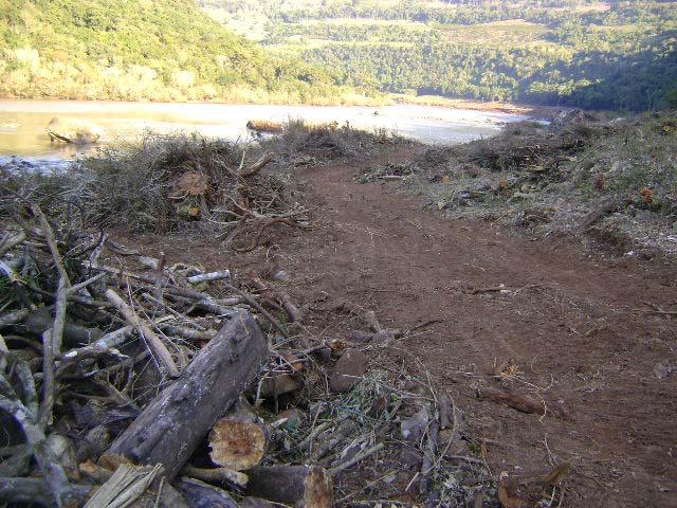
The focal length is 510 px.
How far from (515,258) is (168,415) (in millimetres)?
5351

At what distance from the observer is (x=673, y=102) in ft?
88.3

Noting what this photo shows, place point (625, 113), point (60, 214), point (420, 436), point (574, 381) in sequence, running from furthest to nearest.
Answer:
point (625, 113) → point (60, 214) → point (574, 381) → point (420, 436)

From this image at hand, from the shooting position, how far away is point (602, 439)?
9.49ft

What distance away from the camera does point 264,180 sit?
28.2 feet

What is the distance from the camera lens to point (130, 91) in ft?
142

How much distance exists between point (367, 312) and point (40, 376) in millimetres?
2834

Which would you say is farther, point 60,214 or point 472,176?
point 472,176

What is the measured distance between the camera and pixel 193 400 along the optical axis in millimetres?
2264

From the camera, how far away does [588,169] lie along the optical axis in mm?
9195

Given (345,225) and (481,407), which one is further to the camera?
(345,225)

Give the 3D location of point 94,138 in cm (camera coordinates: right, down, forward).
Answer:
(-976, -464, 2027)

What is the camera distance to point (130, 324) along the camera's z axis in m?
2.85

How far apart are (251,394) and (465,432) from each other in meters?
1.26

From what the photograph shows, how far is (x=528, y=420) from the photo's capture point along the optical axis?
3072 millimetres

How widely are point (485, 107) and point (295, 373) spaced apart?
6697 centimetres

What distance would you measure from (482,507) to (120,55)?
4937 centimetres

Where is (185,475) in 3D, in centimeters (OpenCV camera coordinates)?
(-65, 95, 217)

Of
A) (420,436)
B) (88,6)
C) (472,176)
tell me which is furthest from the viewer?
(88,6)

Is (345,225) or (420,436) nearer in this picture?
(420,436)

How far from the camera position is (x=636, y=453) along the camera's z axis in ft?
9.07

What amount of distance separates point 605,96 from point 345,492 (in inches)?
1976

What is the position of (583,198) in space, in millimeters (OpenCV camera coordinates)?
(3931, -891, 8125)
